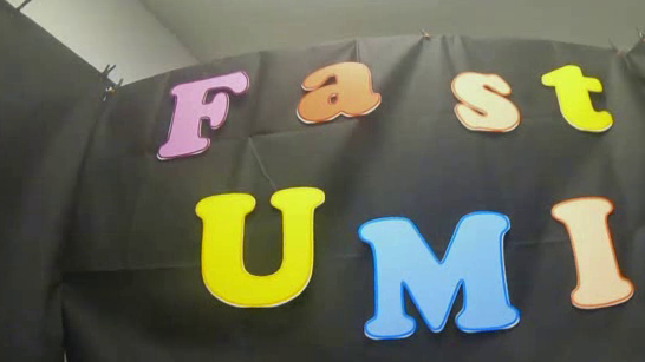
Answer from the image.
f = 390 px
For the spot at (358, 314) and the spot at (488, 26), which is farther from the camera? The spot at (488, 26)
Determine the distance from the spot at (214, 8) to the spot at (462, 143). [cm] No need to be exact. Spell it out. One hundred ninety-eight centimetres
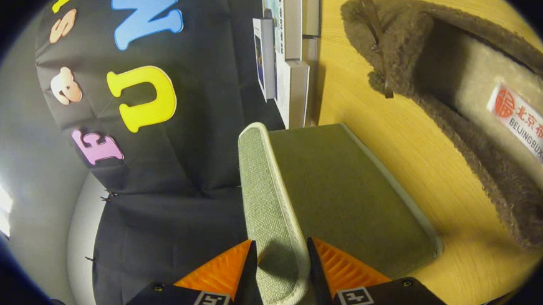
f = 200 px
For the spot at (215, 187) and the wooden table seen at (411, 134), which is farther from the camera? The spot at (215, 187)
Determine the distance from the wooden table seen at (411, 134) to the spot at (144, 71). [cm] No need to be exact. Spell it out. Eighty-nine centimetres
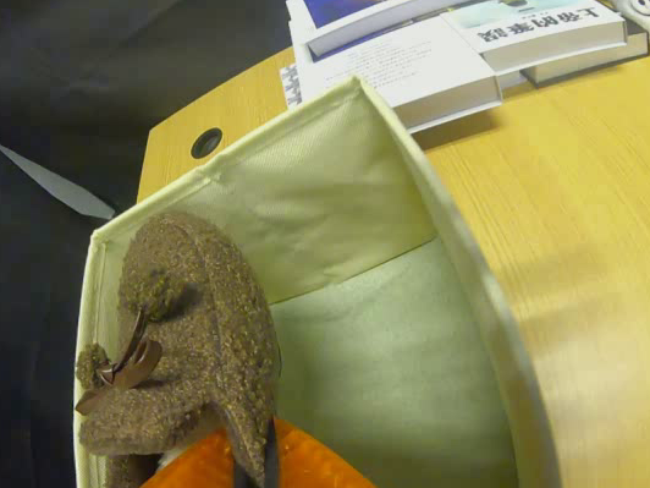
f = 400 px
For the fuzzy brown shoe seen at (183, 339) and the spot at (324, 102), which is farther from the camera? The spot at (324, 102)
Determine the distance from the fuzzy brown shoe seen at (183, 339) to the spot at (500, 480). [cm] No need to be exact. Spell it out. Twenty-one centimetres
